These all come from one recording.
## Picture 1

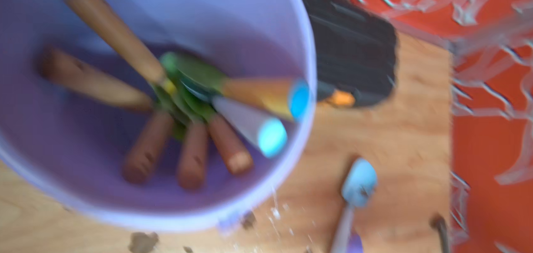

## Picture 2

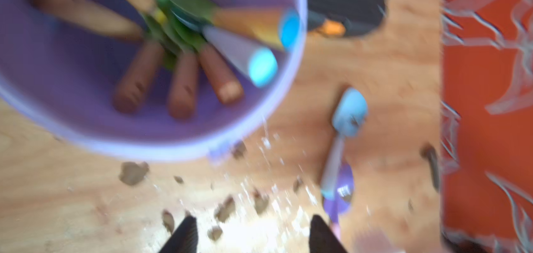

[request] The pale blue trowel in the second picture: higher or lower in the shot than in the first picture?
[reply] higher
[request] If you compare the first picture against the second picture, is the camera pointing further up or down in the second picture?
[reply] down
